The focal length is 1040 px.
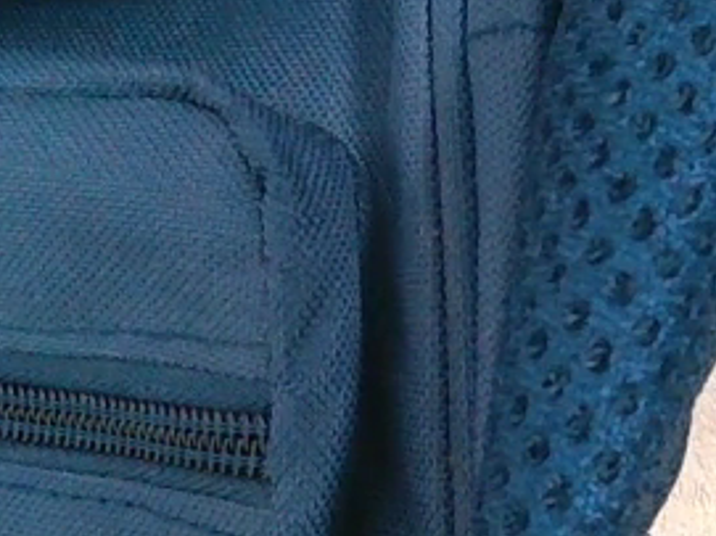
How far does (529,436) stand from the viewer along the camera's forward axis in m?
0.069

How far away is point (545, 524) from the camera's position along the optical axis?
67 millimetres

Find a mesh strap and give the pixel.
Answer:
[645,331]

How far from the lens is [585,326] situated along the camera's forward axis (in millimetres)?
69

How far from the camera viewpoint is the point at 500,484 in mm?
70

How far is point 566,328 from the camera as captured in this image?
6.9cm

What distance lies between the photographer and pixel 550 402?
0.069 meters
